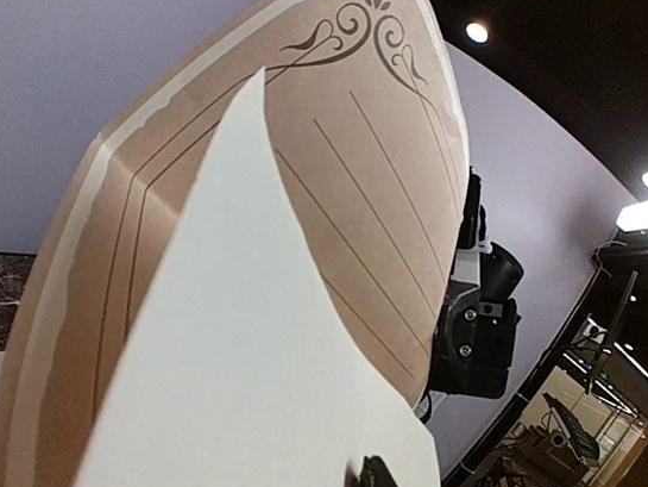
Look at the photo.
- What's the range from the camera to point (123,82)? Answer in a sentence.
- Measured from the camera, point (123,82) is 68.7 centimetres away.
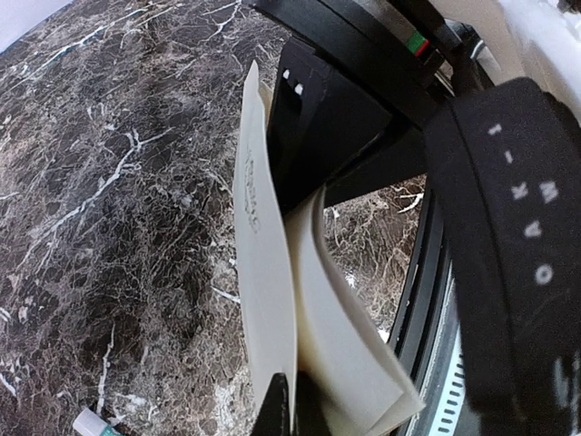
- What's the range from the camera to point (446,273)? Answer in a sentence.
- Measured from the camera, point (446,273) is 33.7 centimetres away.
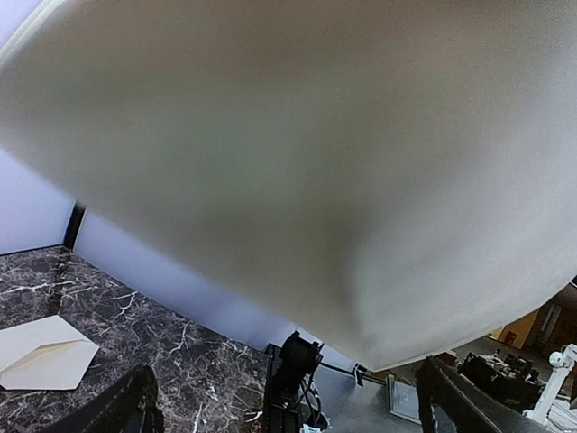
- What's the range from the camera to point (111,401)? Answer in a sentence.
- Measured from the camera, point (111,401) is 6.5 centimetres away.
